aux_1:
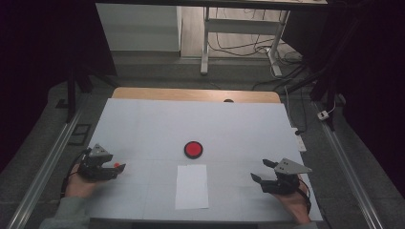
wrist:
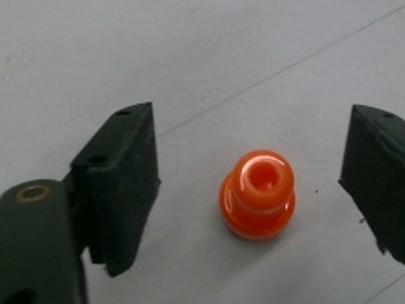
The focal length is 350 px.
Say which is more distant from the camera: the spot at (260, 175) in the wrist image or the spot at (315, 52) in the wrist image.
The spot at (315, 52) in the wrist image.
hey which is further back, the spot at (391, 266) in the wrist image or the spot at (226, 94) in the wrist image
The spot at (226, 94) in the wrist image.
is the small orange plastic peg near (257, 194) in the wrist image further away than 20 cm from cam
Nope.
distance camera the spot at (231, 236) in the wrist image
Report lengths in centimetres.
~12.4 cm.
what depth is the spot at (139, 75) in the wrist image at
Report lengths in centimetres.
~15.2 cm.
